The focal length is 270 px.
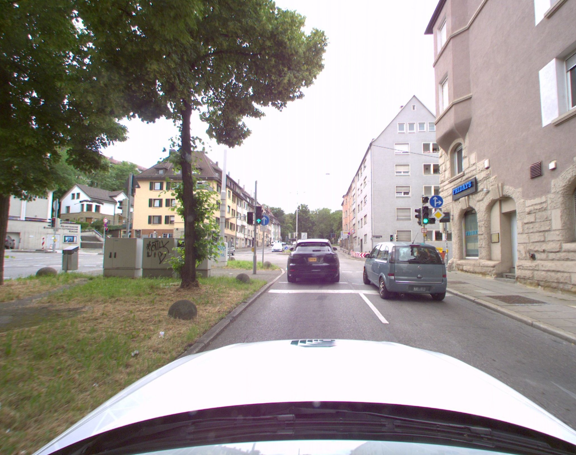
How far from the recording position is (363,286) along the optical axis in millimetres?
8952

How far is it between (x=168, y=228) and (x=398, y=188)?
38.3 meters

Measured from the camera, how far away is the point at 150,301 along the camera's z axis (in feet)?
19.4

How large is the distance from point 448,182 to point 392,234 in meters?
19.1

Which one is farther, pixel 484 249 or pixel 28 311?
pixel 484 249

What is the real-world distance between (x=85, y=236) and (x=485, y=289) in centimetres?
5128

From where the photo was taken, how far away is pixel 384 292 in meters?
7.20

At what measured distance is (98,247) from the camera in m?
39.9

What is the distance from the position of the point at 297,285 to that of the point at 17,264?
15685mm

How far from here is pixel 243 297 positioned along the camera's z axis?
6876 mm

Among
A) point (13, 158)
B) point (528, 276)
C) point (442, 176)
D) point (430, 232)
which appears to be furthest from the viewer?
point (430, 232)

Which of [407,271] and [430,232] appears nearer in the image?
[407,271]

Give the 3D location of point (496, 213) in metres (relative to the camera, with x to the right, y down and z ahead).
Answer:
(8.18, -0.56, 10.04)

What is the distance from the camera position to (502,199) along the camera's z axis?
9764mm

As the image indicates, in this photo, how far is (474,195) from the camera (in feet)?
36.6

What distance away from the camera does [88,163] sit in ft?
24.9

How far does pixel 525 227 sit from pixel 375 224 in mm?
24300

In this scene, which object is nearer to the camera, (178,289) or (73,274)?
(178,289)

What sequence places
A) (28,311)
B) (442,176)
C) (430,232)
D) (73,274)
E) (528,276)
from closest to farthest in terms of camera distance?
(28,311) → (528,276) → (73,274) → (442,176) → (430,232)

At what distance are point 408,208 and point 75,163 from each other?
1250 inches

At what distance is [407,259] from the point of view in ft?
22.1

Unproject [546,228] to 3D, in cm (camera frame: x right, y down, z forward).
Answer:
(767, 4, 746)

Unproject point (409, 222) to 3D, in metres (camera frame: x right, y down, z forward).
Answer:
(14.82, -0.65, 31.77)
